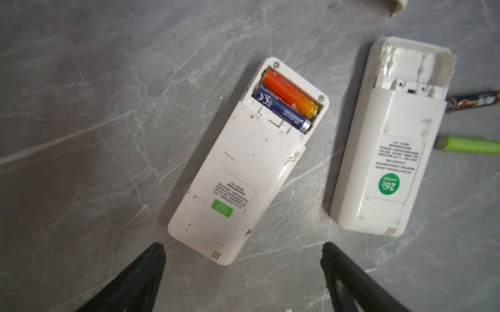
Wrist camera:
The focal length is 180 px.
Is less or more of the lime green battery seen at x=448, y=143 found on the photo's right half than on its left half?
More
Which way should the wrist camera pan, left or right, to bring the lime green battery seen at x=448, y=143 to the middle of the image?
Right
